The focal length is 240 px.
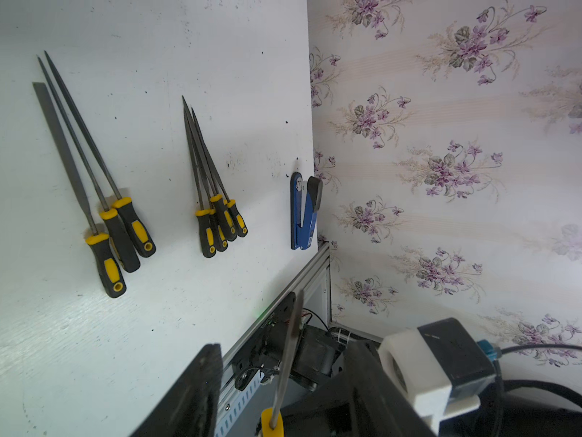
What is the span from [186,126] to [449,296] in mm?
684

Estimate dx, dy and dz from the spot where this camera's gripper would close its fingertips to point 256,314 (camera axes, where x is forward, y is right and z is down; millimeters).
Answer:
(371, -64, 121)

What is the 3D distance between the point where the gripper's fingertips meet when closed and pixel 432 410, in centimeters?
9.1

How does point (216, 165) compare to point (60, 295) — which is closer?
point (60, 295)

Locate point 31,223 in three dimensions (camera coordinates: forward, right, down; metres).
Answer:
(0.187, -0.204, 0.004)

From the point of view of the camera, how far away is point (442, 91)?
0.50m

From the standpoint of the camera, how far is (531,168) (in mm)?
473

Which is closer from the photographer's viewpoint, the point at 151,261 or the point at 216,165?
the point at 151,261

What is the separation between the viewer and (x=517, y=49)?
0.43 meters

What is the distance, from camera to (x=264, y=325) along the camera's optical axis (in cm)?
48.1

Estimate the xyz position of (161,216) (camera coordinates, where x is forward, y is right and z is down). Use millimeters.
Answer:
(280, -150, -2)

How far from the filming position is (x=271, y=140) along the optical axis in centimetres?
44.2

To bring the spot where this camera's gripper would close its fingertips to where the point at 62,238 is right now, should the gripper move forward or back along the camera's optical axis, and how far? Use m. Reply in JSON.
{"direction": "forward", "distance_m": 0.109}

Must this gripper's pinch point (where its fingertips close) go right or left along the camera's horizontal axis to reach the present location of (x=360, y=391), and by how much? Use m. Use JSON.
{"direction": "right", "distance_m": 0.025}

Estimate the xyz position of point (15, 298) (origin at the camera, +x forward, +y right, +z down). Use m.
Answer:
(0.184, -0.214, 0.058)

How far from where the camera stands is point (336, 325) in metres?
0.84

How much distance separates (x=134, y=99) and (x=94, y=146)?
6.1 centimetres

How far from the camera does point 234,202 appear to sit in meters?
0.36

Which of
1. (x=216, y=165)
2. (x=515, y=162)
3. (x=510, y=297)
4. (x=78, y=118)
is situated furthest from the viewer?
(x=510, y=297)

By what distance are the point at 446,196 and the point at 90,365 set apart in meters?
0.66

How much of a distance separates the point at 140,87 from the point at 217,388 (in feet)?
0.88

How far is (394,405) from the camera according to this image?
0.212 ft

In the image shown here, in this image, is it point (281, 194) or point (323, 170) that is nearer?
point (281, 194)

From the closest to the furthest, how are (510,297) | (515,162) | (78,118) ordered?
1. (78,118)
2. (515,162)
3. (510,297)

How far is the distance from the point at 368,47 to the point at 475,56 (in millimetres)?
201

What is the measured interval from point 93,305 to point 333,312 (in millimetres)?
719

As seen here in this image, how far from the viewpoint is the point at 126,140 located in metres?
0.24
